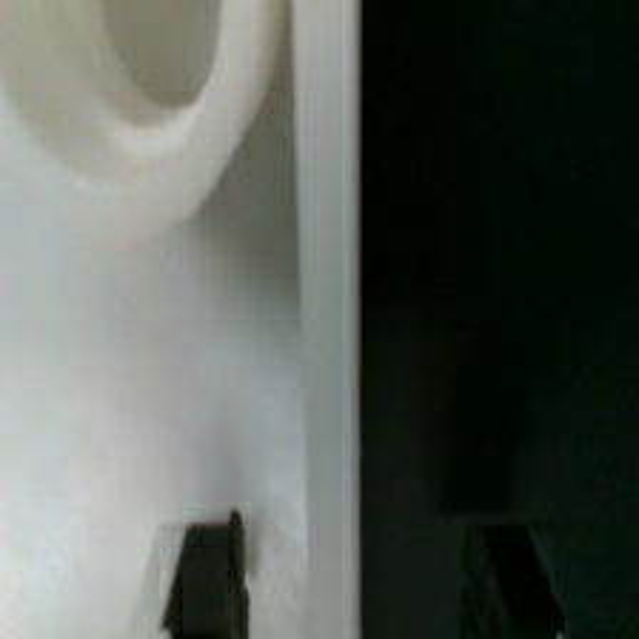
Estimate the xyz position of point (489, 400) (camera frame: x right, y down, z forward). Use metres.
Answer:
(0.046, 0.013, 0.125)

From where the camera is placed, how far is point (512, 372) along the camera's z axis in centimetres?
12.3

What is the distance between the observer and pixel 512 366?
123 millimetres

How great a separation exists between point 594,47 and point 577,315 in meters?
0.038

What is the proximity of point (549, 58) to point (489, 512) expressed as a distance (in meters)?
0.071

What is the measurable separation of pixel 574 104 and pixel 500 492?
0.062 meters

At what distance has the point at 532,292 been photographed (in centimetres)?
11.9

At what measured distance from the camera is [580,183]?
0.114 metres

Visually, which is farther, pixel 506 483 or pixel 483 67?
pixel 506 483

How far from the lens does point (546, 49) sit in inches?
4.25

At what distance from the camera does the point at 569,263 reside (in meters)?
0.117

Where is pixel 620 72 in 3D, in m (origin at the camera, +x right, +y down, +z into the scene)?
(0.071, -0.033, 0.108)

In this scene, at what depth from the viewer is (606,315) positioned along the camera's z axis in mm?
120

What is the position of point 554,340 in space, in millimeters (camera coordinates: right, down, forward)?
(62, 4, 121)

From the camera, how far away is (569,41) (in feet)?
0.352

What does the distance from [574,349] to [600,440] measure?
0.060ft

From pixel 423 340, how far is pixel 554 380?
3.7 cm

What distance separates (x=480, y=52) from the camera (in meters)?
0.108
